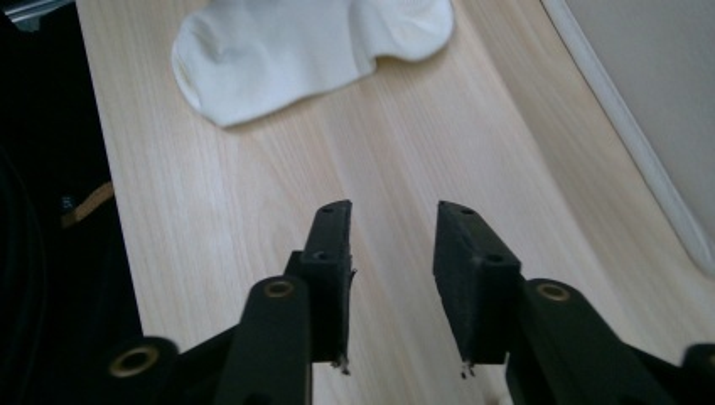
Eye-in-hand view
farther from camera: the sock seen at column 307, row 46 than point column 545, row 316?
yep
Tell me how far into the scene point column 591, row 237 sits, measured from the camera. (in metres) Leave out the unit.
0.163
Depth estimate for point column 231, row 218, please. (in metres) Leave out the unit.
0.173
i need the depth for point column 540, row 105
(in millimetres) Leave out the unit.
180
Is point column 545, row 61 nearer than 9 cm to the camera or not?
nope
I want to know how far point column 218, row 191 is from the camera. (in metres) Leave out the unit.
0.176
